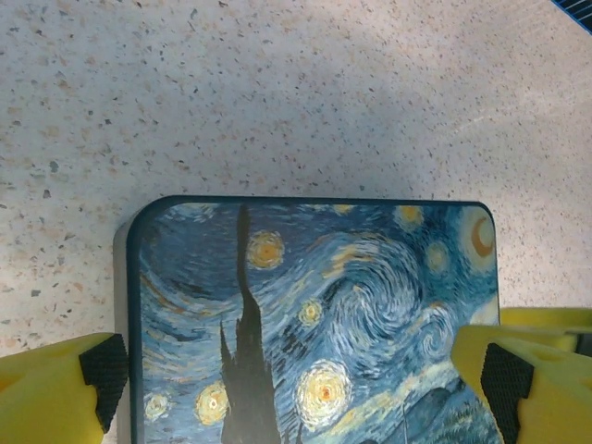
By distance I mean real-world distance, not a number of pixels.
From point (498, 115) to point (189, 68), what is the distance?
28.7 cm

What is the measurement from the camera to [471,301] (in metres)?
0.17

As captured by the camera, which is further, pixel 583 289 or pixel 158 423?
pixel 583 289

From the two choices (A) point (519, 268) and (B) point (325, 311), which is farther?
(A) point (519, 268)

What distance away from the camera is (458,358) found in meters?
0.12

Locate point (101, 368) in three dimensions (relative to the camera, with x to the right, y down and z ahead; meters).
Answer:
(-0.045, 0.034, 0.083)

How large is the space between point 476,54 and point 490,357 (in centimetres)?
31.7

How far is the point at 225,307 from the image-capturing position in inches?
4.60

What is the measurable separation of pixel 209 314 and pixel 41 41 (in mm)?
135

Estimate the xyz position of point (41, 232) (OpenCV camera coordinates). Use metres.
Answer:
(-0.104, 0.005, 0.145)

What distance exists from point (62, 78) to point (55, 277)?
84mm

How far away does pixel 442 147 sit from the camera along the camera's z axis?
11.24 inches

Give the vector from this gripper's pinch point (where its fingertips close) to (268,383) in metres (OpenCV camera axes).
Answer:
(-0.011, 0.021, 0.030)

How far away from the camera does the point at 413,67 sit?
0.894ft

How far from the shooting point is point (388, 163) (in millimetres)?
253

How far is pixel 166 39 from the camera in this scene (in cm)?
17.6

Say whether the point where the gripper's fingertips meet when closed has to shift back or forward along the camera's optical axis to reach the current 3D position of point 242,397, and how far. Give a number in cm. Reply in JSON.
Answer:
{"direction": "forward", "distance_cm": 2.5}

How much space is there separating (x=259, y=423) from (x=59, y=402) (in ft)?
0.23

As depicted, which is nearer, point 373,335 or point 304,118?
point 373,335

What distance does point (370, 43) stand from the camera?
25.0 centimetres

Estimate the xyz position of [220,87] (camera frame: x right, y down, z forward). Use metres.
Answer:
(-0.040, -0.071, 0.190)

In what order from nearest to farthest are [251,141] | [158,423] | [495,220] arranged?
[158,423]
[251,141]
[495,220]

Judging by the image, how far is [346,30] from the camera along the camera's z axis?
23.9 centimetres

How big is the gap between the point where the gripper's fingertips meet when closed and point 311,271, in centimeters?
4.5

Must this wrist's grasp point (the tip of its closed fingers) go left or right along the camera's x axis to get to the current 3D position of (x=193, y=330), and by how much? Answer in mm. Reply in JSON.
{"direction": "left", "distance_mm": 33}

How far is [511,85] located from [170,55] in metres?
0.33

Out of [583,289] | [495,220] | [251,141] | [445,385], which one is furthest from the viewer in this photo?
[583,289]
